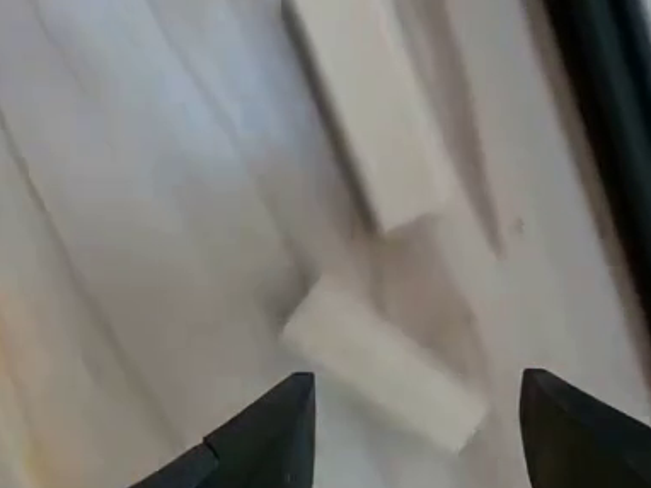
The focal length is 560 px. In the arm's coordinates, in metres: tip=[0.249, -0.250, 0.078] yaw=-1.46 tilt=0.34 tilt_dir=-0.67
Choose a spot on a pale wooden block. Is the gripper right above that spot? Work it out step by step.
Pale wooden block: pixel (339, 335)
Where the gripper would land: (340, 338)
Offset right in the picture ≈ 0.000 m
Offset up in the picture ≈ 0.001 m
Picture right, in the arm's axes = (cos(yaw), sin(yaw)) = (cos(-1.46), sin(-1.46)) = (0.111, -0.994)
Picture up, in the arm's axes = (-sin(yaw), cos(yaw)) = (0.994, 0.111)
Move = offset right * picture right + offset up * picture up = 0.000 * (0.111, -0.994) + 0.001 * (0.994, 0.111) = (0.001, 0.000) m
Goal = tip + move = (0.249, -0.250) + (0.001, 0.000) = (0.250, -0.250) m
Length of the move = sqrt(0.001^2 + 0.000^2) = 0.001 m
Lined up (within 0.02 m)? 0.001 < 0.02, so yes
